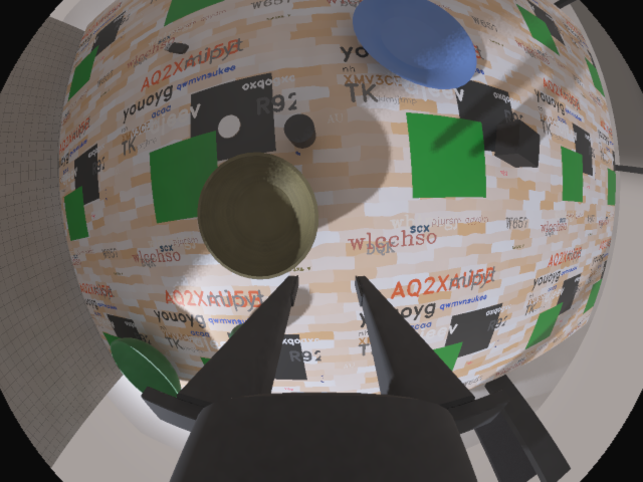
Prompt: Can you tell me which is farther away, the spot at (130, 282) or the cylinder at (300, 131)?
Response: The spot at (130, 282).

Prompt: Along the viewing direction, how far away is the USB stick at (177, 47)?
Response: Roughly 6.1 inches.

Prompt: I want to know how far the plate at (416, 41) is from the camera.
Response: Roughly 6.3 inches.

